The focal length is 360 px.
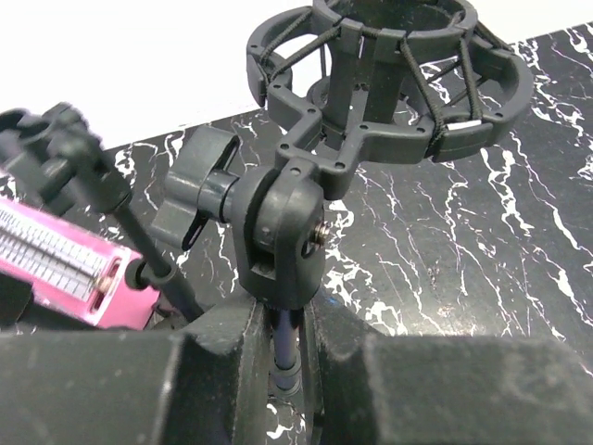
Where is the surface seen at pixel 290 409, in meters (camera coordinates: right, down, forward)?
(0.001, 0.173, 0.339)

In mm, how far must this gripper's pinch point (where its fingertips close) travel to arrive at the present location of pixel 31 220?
235

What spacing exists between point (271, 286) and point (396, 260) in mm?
328

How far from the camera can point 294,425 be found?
13.06 inches

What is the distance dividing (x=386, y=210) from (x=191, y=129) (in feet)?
0.96

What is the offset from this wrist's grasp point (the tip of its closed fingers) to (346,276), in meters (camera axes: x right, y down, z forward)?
(0.064, 0.037, 0.243)

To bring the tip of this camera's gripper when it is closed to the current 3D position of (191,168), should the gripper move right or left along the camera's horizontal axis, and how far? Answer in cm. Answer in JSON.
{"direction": "left", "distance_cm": 2.4}

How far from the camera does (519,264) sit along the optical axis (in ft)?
1.25

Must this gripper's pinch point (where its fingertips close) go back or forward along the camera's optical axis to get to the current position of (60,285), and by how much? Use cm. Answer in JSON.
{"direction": "forward", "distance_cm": 15.7}

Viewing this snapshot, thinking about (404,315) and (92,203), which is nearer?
(92,203)

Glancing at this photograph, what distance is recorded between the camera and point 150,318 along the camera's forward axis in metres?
0.39

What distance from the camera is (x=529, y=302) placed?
362 millimetres

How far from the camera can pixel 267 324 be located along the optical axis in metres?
0.11

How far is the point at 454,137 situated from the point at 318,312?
0.07 meters

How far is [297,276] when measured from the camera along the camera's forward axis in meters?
0.09

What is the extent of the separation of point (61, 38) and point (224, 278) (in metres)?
0.31

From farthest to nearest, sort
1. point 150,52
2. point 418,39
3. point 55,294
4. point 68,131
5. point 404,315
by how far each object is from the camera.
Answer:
point 150,52, point 404,315, point 55,294, point 68,131, point 418,39

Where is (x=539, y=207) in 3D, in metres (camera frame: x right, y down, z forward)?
(0.284, -0.021, 0.408)

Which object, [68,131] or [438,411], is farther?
[68,131]

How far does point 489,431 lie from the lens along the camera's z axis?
29mm

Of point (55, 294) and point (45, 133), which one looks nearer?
point (45, 133)

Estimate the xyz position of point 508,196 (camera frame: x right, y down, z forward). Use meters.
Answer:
(0.254, -0.034, 0.419)

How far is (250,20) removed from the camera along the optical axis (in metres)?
0.41

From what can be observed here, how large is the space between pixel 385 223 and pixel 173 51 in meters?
0.32

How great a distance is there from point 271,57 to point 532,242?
382 mm

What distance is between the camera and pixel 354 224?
42.0 centimetres

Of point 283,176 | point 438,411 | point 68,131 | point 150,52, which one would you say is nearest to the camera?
point 438,411
